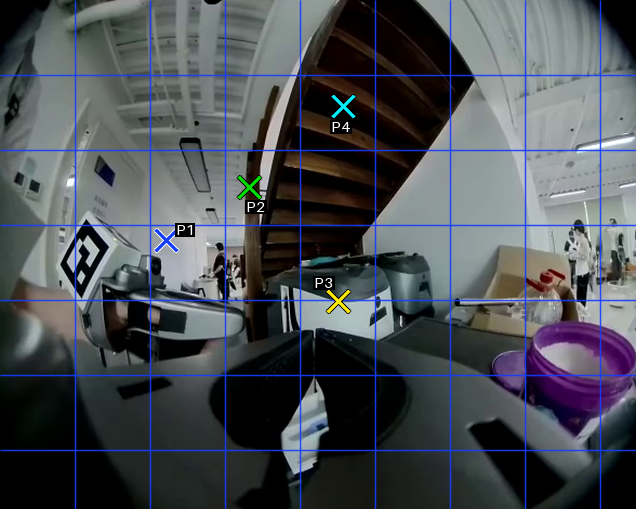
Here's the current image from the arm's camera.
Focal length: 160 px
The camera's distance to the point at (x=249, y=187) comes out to 151 cm.
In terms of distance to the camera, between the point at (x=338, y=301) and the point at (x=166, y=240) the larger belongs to the point at (x=166, y=240).
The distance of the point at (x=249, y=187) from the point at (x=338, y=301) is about 146 cm.
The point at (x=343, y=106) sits 82 cm from the camera.
